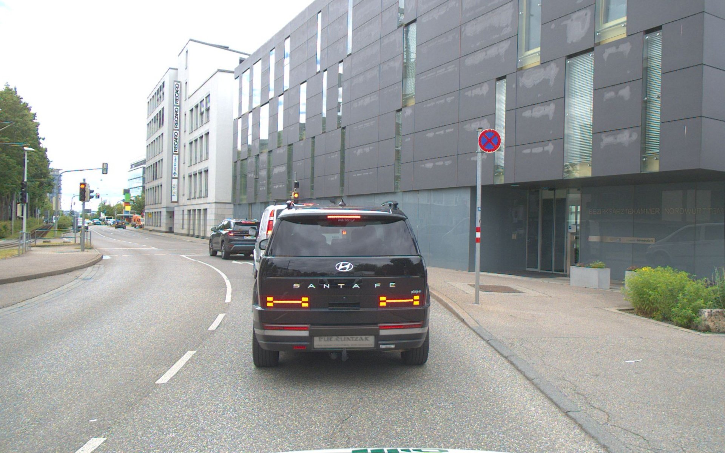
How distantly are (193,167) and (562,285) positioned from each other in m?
54.7

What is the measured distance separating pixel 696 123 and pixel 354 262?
10.8 meters

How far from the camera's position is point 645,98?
1441 centimetres

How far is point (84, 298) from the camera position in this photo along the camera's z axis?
13065 millimetres

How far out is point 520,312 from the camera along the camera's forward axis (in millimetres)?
10211

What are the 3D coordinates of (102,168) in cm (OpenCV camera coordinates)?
(-2428, -470, 5576)

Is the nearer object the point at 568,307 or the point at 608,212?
the point at 568,307

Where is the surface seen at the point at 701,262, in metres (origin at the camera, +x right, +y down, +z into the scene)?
(9.03, 1.01, 16.53)

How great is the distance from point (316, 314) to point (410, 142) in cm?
1890

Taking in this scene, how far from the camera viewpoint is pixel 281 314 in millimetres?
5772

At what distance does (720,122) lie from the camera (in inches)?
529

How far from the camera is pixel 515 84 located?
18533 millimetres

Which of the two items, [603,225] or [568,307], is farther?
[603,225]

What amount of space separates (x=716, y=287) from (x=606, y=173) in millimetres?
4912

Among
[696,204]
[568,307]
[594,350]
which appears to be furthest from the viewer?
[696,204]

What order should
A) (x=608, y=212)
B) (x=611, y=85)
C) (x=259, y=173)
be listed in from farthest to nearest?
(x=259, y=173) > (x=608, y=212) > (x=611, y=85)

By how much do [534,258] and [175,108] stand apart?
5874 cm

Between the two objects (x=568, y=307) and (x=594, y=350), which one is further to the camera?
(x=568, y=307)

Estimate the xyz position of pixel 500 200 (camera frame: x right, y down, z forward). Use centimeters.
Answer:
(458, -74, 2117)

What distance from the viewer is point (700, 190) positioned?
16582 mm

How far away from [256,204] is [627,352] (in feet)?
125

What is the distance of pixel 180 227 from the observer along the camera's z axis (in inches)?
2795

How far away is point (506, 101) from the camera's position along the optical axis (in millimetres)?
19183
